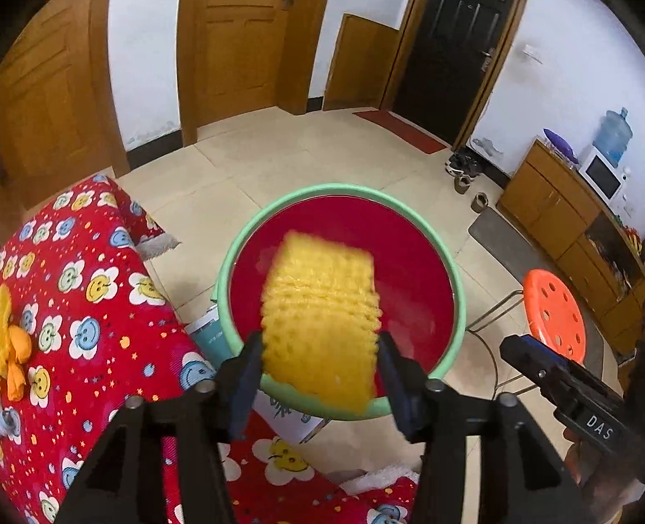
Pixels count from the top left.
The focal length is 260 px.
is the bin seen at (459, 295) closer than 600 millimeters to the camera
yes
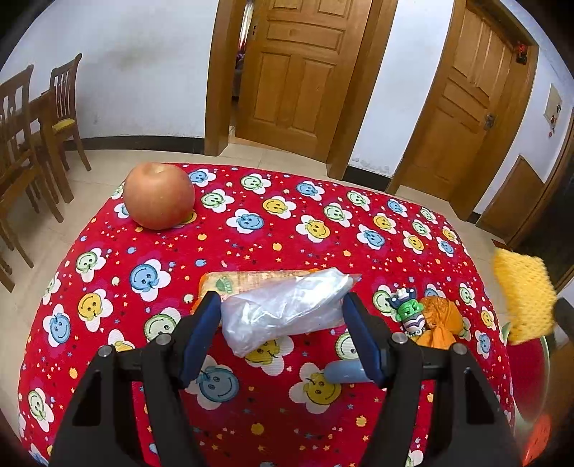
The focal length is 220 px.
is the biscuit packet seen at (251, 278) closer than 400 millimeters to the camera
yes
